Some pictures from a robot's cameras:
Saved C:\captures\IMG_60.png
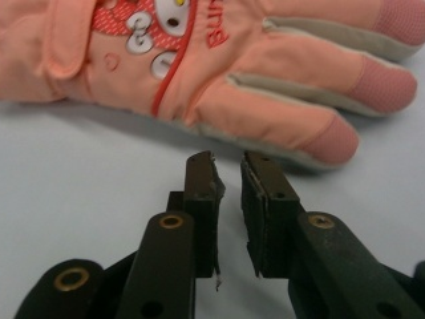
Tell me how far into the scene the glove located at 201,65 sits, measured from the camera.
approx. 4.8in

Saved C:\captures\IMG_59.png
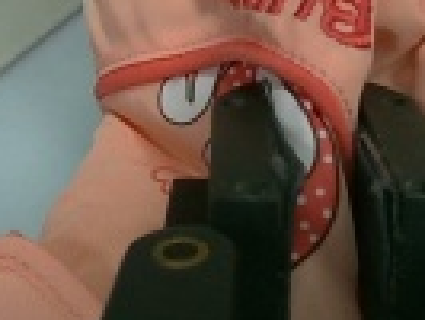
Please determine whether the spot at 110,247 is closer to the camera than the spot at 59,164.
yes

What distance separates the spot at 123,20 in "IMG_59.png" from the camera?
approx. 4.7in

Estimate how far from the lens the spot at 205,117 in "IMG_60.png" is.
approx. 4.8in

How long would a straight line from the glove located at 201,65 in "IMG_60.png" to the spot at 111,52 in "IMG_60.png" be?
approx. 1.7in

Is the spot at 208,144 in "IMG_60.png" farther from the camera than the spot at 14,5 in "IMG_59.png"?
no

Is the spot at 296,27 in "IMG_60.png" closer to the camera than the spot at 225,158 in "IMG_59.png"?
no

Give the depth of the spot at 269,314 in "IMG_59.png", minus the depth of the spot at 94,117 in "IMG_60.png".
-2.9in

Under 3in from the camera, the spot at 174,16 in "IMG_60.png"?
no

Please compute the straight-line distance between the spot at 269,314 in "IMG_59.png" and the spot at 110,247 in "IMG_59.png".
approx. 1.5in

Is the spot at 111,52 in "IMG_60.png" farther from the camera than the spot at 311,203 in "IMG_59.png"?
yes

